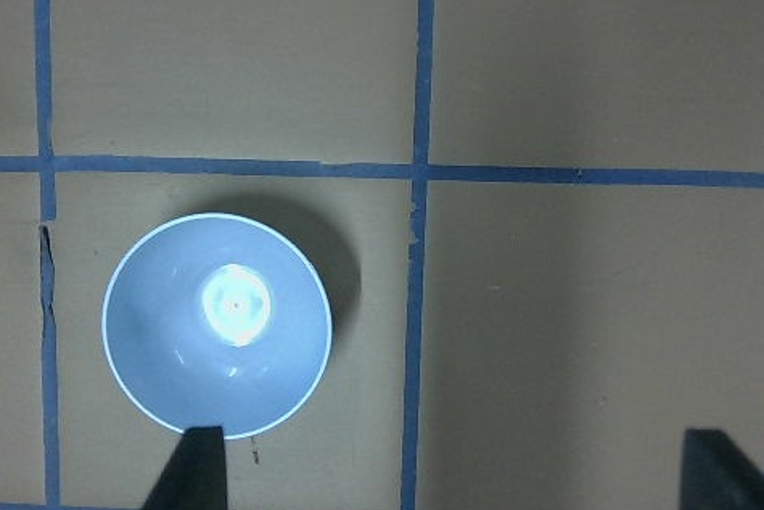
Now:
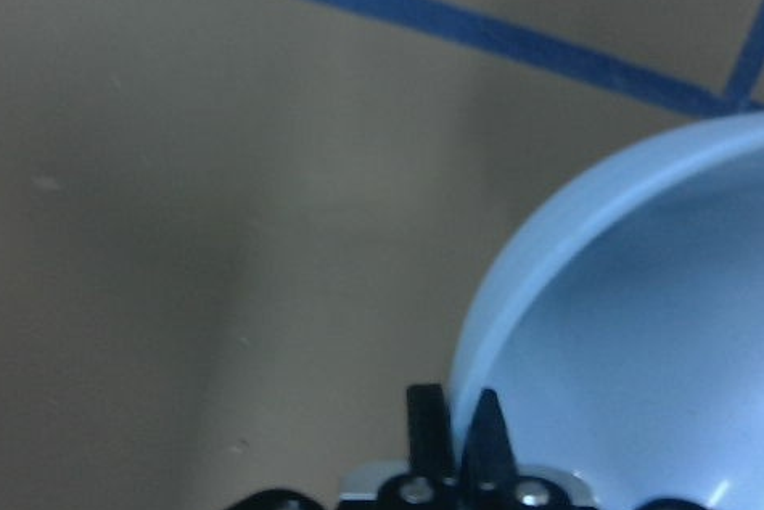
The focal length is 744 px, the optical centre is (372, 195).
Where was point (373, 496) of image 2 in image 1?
on the gripper
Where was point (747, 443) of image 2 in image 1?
out of view
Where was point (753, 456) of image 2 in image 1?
out of view
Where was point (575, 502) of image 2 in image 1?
on the gripper
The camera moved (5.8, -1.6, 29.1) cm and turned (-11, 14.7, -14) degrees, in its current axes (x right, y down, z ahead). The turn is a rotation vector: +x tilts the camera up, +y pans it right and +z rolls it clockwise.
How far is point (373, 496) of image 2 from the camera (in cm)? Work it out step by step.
Match in image 1: it moves with the camera, so can't triangulate
Estimated depth ≈ 12.0 cm
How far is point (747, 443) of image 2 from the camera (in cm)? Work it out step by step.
Match in image 1: out of view, so can't triangulate
Estimated depth ≈ 19.2 cm
